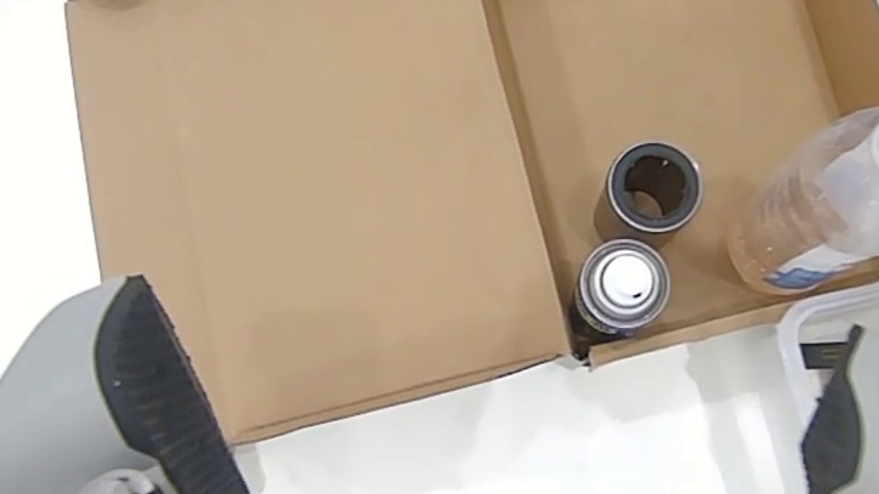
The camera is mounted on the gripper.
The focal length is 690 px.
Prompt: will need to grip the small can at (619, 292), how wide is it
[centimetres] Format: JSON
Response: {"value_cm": 5}

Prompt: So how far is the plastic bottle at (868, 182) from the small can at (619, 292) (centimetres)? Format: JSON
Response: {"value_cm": 12}

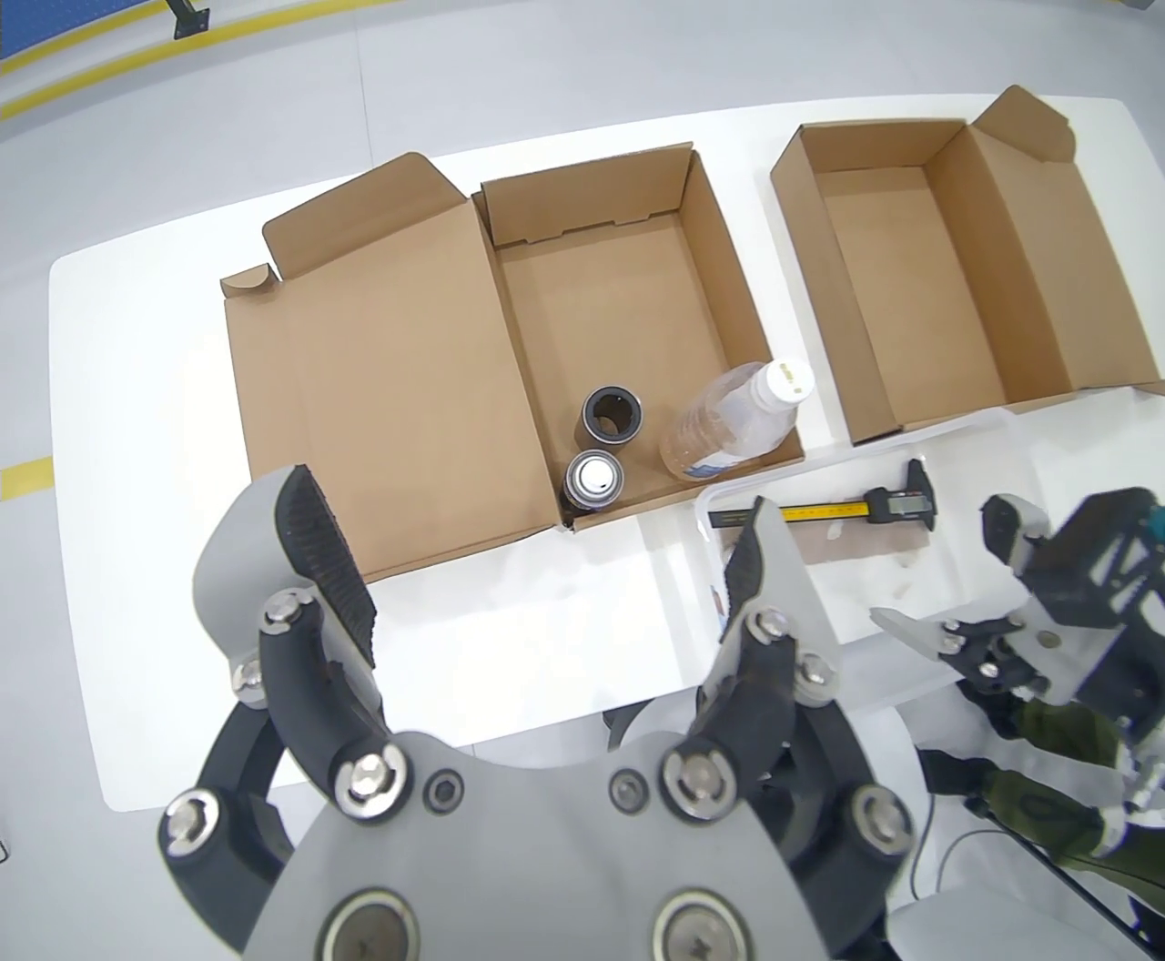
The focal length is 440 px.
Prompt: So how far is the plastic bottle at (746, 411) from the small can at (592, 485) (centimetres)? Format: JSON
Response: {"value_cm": 11}

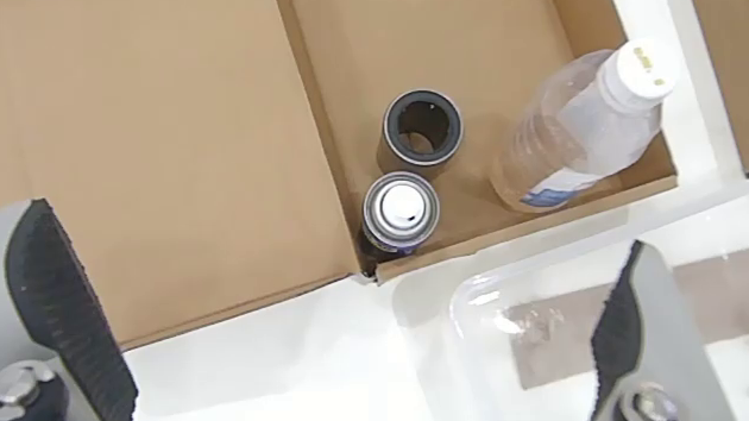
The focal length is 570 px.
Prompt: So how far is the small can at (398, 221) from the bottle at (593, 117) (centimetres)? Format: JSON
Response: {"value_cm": 11}

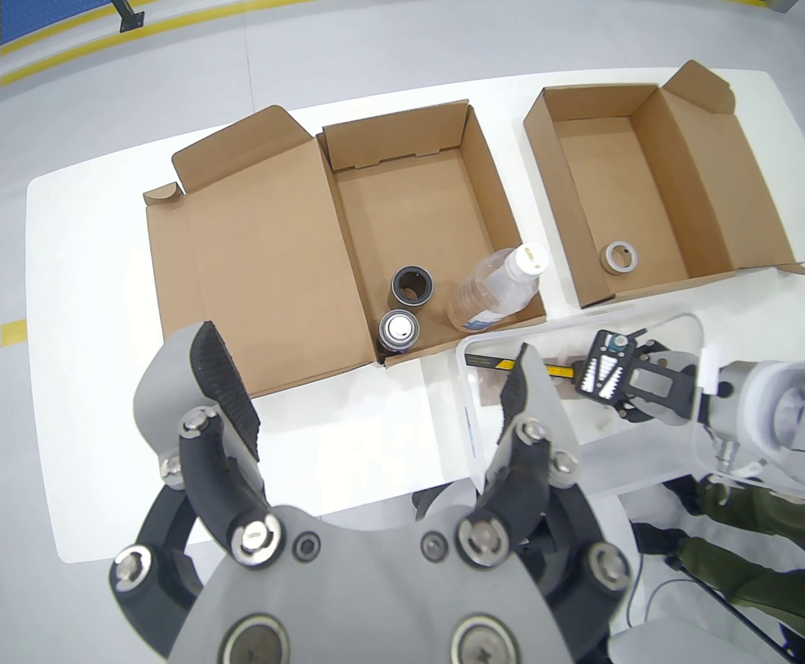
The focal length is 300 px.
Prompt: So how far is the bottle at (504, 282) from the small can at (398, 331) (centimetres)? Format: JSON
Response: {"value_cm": 11}

